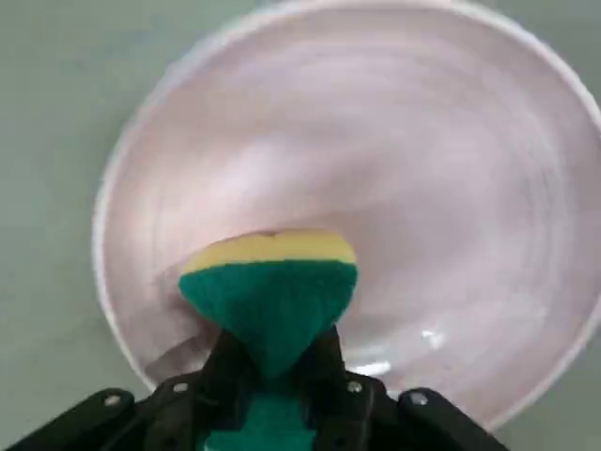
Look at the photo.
the spot at (x=543, y=248) depth from viewpoint:
15 centimetres.
camera-to-spot at (x=505, y=386) distance:
17 centimetres.
the spot at (x=462, y=80) distance from viewpoint:
13 centimetres.
